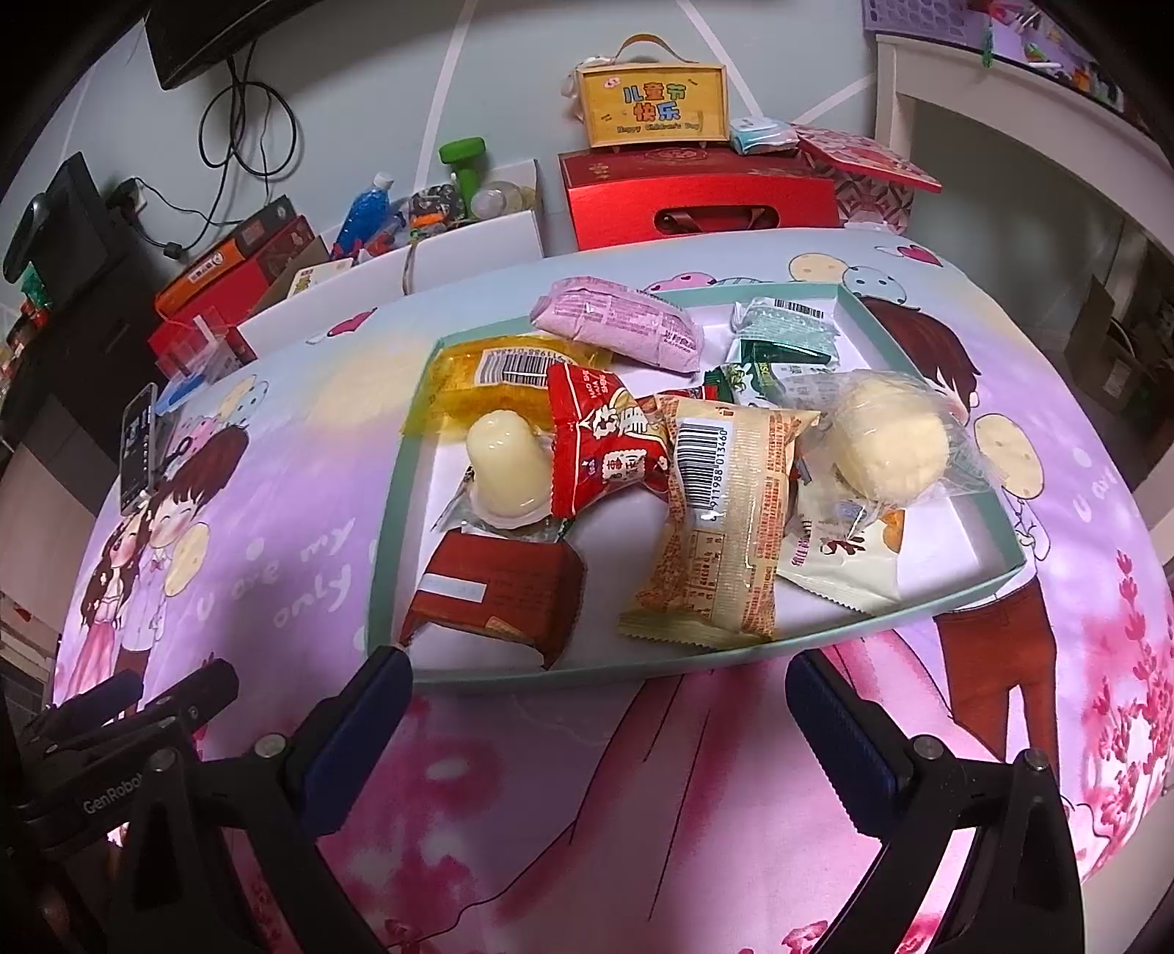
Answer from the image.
Can you measure the cartoon-print cloth at <674, 816> to the barcode at <703, 442>? Roughly is fine.
=> about 14 cm
Can you measure the pink packet at <601, 312> to the tray at <960, 551>? Roughly is fine.
=> about 23 cm
Width of the barcode at <703, 442> please. Roughly is fine.
=> about 2 cm
